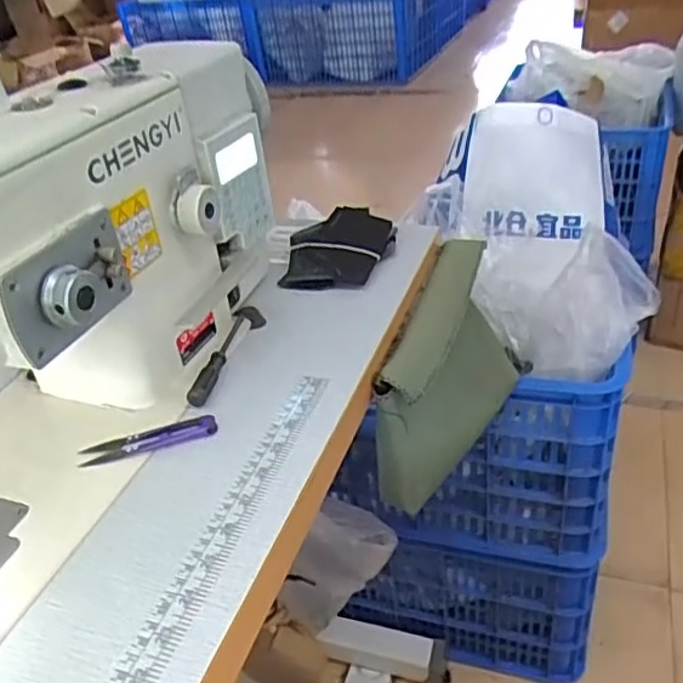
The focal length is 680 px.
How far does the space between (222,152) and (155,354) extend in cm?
19.5

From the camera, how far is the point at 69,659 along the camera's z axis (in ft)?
1.23

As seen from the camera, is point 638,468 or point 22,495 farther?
point 638,468

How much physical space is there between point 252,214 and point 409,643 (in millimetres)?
771

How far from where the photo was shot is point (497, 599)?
1001mm

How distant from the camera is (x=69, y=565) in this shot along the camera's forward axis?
0.43 m

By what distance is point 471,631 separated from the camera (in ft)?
3.49

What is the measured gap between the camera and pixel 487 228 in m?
0.92

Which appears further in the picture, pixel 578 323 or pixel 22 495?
pixel 578 323

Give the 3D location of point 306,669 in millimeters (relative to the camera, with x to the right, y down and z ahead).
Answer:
(-32, 300, 620)

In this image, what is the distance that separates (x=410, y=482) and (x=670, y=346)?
4.479 feet

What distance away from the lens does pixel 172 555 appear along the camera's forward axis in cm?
42.4

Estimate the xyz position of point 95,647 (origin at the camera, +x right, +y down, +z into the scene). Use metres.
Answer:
(-0.137, 0.170, 0.378)

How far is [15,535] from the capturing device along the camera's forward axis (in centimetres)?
45.1

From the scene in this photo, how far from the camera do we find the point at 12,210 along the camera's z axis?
1.300 ft

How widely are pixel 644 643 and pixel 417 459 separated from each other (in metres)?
0.74

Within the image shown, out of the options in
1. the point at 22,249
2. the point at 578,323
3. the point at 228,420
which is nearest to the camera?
the point at 22,249

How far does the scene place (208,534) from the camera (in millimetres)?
434

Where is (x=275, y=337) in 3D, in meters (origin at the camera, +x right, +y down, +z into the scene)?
(-0.060, -0.003, 0.626)

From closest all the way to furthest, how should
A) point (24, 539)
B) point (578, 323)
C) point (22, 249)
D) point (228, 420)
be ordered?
point (22, 249) < point (24, 539) < point (228, 420) < point (578, 323)

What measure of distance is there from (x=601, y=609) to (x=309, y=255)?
84.7 centimetres

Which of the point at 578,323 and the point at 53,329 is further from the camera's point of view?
the point at 578,323

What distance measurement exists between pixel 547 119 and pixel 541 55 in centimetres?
107.8
